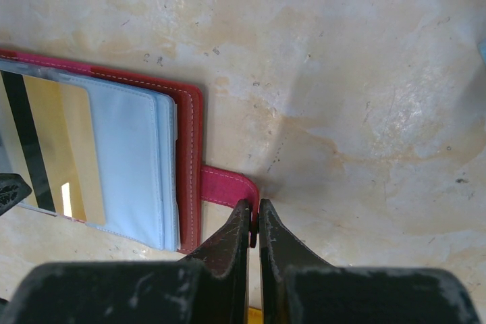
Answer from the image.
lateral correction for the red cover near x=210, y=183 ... Left.
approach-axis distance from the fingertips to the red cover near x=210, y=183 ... 0.011 metres.
